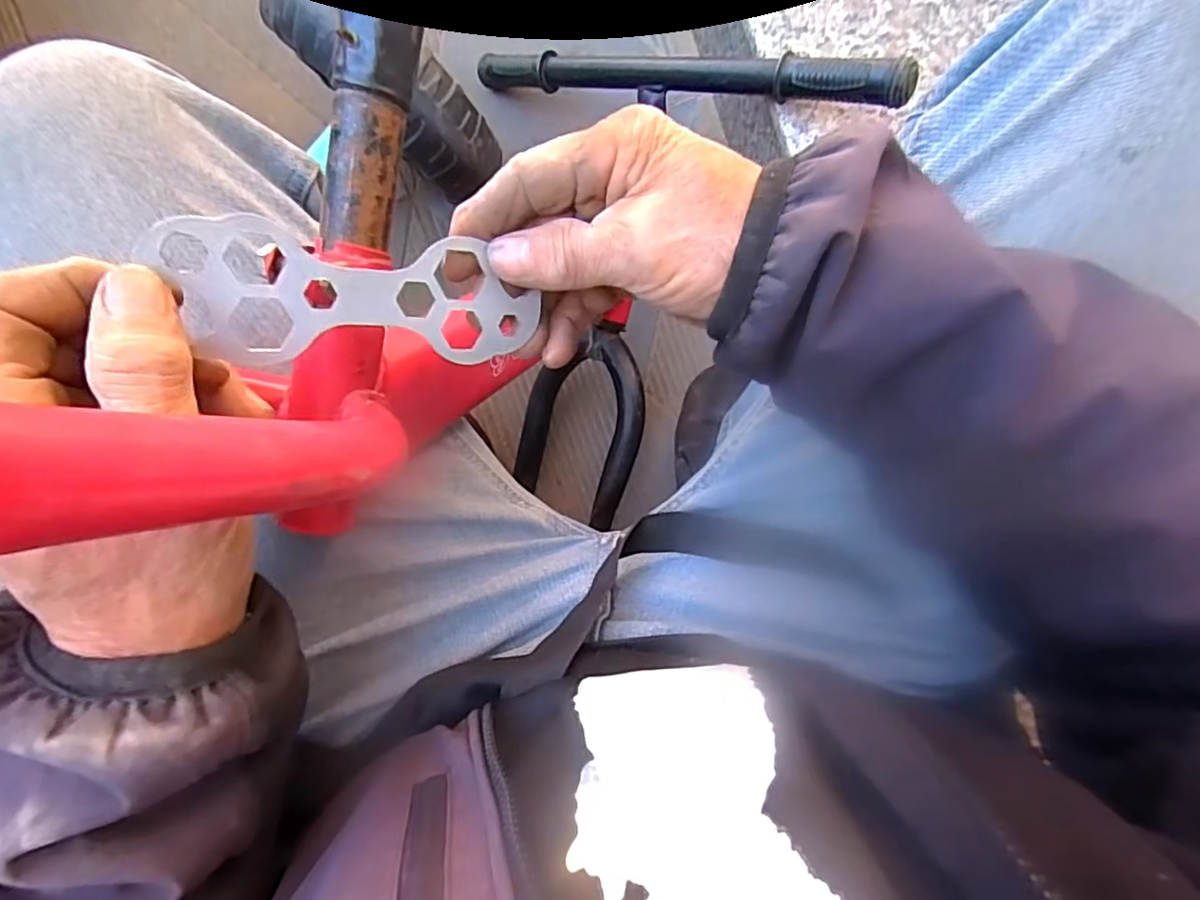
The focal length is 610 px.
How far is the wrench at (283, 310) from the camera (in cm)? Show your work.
Edges: (133, 257), (541, 294)
Actual size parallel to the image plane: about 14.0 cm
Size in the image = sqrt((541 - 133)^2 + (294 - 257)^2) = 410 px
Distance from the camera = focal length * actual size / size in the image = 610 * 14.0 / 410 = 20.8 cm
